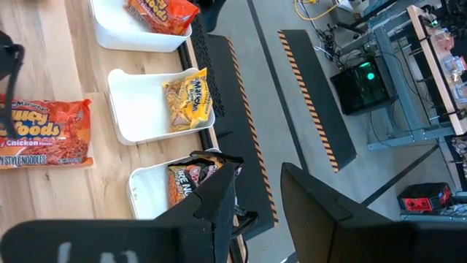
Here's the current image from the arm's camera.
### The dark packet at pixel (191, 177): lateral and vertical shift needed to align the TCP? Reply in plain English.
It needs 98 mm to the left and 181 mm down.

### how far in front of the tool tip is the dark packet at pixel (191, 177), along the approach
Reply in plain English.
Roughly 291 mm.

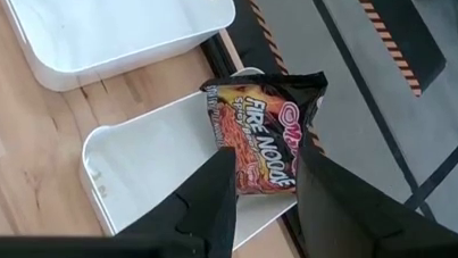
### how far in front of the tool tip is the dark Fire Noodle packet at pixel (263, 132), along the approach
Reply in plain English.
Roughly 200 mm.

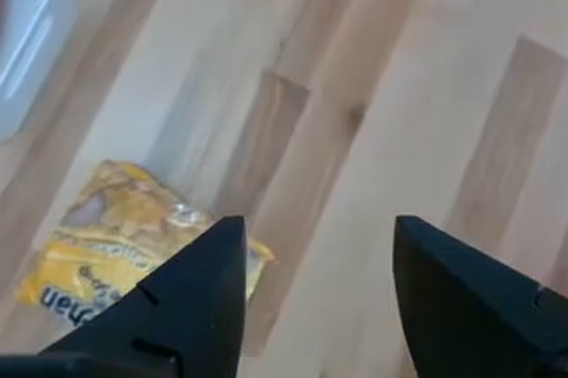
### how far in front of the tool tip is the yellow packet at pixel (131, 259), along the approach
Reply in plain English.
Roughly 216 mm.

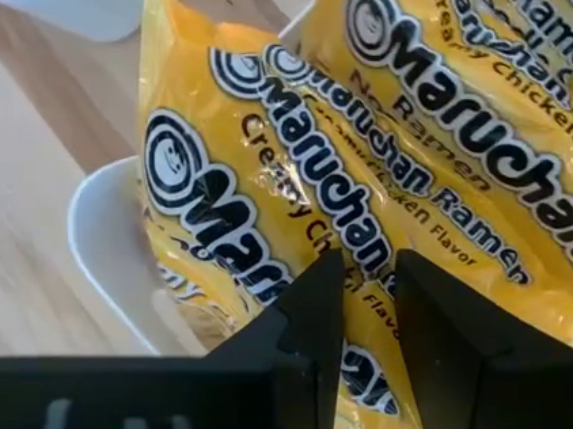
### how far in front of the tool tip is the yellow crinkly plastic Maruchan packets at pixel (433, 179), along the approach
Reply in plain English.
Roughly 10 mm.

